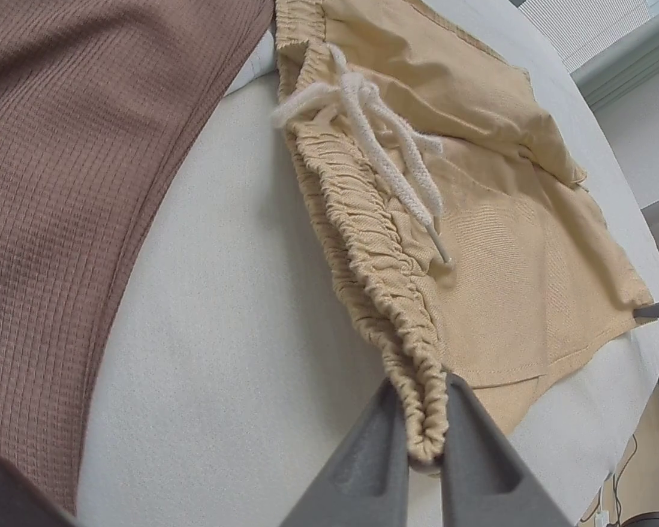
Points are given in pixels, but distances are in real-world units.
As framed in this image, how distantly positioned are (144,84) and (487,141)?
209mm

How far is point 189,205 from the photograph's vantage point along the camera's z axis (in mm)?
125

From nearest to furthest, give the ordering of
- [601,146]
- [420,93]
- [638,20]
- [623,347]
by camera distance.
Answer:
[420,93] < [623,347] < [601,146] < [638,20]

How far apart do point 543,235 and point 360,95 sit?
21.5 cm

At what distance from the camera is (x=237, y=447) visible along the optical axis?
10.5cm

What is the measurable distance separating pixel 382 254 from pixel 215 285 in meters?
0.07

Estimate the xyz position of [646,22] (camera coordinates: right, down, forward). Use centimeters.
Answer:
(159.8, -125.9, 74.7)

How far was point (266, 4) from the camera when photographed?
0.15 metres

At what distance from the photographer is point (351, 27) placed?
0.15 meters

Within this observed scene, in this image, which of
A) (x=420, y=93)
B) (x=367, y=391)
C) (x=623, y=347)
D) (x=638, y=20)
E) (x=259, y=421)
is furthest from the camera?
(x=638, y=20)

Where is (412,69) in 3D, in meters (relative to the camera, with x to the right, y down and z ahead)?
(0.045, -0.116, 0.159)

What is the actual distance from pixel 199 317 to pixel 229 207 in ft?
0.15

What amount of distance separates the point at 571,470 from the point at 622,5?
204.1cm

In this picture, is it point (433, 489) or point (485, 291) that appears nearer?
point (433, 489)

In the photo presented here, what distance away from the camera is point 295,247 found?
0.462 feet

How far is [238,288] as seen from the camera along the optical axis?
0.408 feet

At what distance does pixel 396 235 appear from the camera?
110 mm

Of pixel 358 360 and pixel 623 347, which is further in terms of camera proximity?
pixel 623 347

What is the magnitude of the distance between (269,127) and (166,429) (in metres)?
0.14

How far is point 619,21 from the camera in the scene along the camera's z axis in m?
0.86

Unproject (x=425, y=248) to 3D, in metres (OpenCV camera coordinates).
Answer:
(0.038, -0.006, 0.119)

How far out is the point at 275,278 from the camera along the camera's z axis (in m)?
0.13

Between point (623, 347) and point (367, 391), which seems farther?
point (623, 347)
